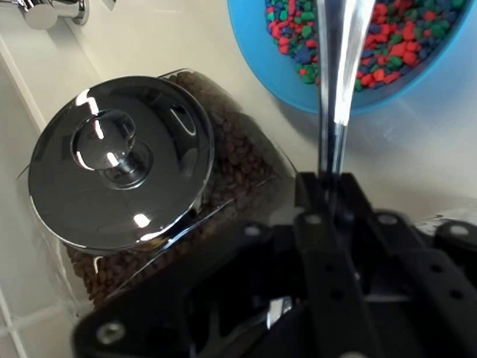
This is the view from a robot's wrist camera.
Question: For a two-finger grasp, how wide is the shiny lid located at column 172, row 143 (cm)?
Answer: Best guess: 12.7 centimeters.

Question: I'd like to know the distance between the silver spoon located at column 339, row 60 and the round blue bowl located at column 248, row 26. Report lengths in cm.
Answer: About 19.7 centimeters, straight-line.

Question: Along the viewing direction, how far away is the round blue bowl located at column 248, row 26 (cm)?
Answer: About 31.7 centimeters from the camera.

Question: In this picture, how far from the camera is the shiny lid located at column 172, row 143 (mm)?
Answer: Approximately 290 millimeters.

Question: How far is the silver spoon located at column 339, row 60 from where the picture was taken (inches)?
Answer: Depth: 5.3 inches.

